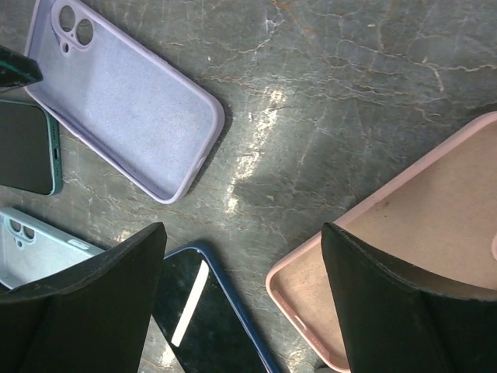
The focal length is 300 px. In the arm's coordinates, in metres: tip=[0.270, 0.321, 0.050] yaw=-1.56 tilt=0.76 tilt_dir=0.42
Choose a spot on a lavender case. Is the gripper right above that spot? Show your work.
Lavender case: pixel (151, 122)
Where the gripper would land: (265, 211)
Error right in the image ≈ -0.077 m
Error up in the image ≈ 0.054 m
Image right, in the arm's axes = (cos(yaw), sin(yaw)) = (cos(-1.56), sin(-1.56)) = (0.011, -1.000)
Image up, in the arm's axes = (-sin(yaw), cos(yaw)) = (1.000, 0.011)
Move = error right · image right + error up · image up = -0.077 · (0.011, -1.000) + 0.054 · (1.000, 0.011) = (0.053, 0.078) m
Target = tip + move = (0.270, 0.321) + (0.053, 0.078) = (0.323, 0.399) m
Length of the move = √(0.053² + 0.078²) = 0.094 m
Lined up (within 0.02 m)? 0.094 ≥ 0.02, so no
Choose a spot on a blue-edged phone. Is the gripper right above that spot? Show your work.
Blue-edged phone: pixel (210, 332)
Where the gripper would land: (265, 211)
Error right in the image ≈ -0.038 m
Error up in the image ≈ -0.088 m
Image right, in the arm's axes = (cos(yaw), sin(yaw)) = (cos(-1.56), sin(-1.56)) = (0.011, -1.000)
Image up, in the arm's axes = (-sin(yaw), cos(yaw)) = (1.000, 0.011)
Move = error right · image right + error up · image up = -0.038 · (0.011, -1.000) + (-0.088) · (1.000, 0.011) = (-0.088, 0.037) m
Target = tip + move = (0.270, 0.321) + (-0.088, 0.037) = (0.182, 0.358) m
Length of the move = √((-0.088)² + 0.037²) = 0.095 m
Lined up (within 0.02 m)? 0.095 ≥ 0.02, so no
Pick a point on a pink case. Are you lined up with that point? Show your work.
Pink case: pixel (432, 217)
Where the gripper would land: (265, 211)
Error right in the image ≈ 0.087 m
Error up in the image ≈ 0.004 m
Image right, in the arm's axes = (cos(yaw), sin(yaw)) = (cos(-1.56), sin(-1.56)) = (0.011, -1.000)
Image up, in the arm's axes = (-sin(yaw), cos(yaw)) = (1.000, 0.011)
Move = error right · image right + error up · image up = 0.087 · (0.011, -1.000) + 0.004 · (1.000, 0.011) = (0.005, -0.087) m
Target = tip + move = (0.270, 0.321) + (0.005, -0.087) = (0.275, 0.234) m
Length of the move = √(0.005² + (-0.087)²) = 0.087 m
Lined up (within 0.02 m)? 0.087 ≥ 0.02, so no
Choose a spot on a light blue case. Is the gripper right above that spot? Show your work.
Light blue case: pixel (35, 256)
Where the gripper would land: (265, 211)
Error right in the image ≈ -0.213 m
Error up in the image ≈ -0.060 m
Image right, in the arm's axes = (cos(yaw), sin(yaw)) = (cos(-1.56), sin(-1.56)) = (0.011, -1.000)
Image up, in the arm's axes = (-sin(yaw), cos(yaw)) = (1.000, 0.011)
Move = error right · image right + error up · image up = -0.213 · (0.011, -1.000) + (-0.060) · (1.000, 0.011) = (-0.062, 0.212) m
Target = tip + move = (0.270, 0.321) + (-0.062, 0.212) = (0.208, 0.533) m
Length of the move = √((-0.062)² + 0.212²) = 0.221 m
Lined up (within 0.02 m)? 0.221 ≥ 0.02, so no
